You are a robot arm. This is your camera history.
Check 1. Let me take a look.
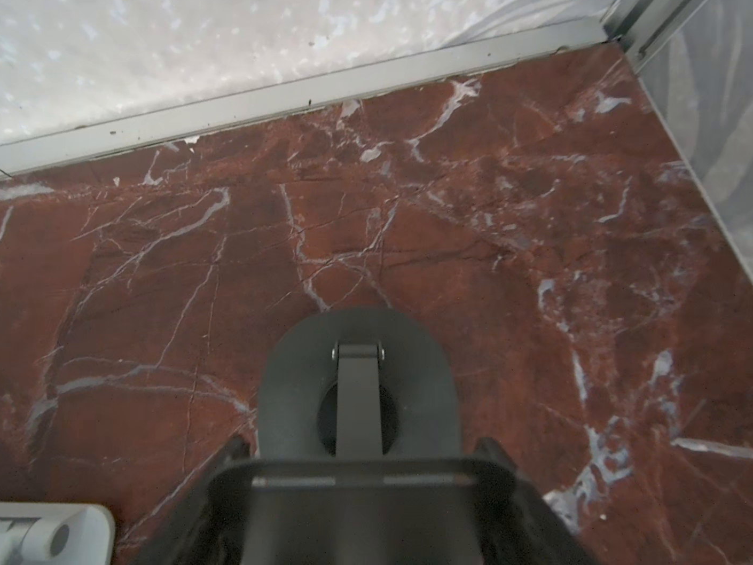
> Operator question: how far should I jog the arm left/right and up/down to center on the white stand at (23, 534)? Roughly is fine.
Left: 12 cm, then down: 6 cm.
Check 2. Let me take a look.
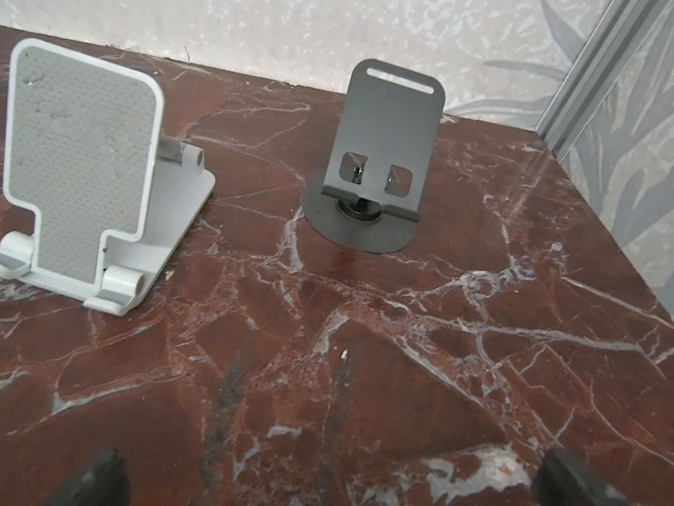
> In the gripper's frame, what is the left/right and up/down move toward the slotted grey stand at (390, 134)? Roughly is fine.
Right: 4 cm, then up: 2 cm.
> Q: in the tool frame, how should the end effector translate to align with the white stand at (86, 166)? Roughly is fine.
Left: 10 cm, then up: 3 cm.
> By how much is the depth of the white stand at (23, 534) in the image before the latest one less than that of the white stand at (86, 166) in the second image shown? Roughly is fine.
5 cm.
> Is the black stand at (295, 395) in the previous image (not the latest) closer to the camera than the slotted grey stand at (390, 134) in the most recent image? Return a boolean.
True
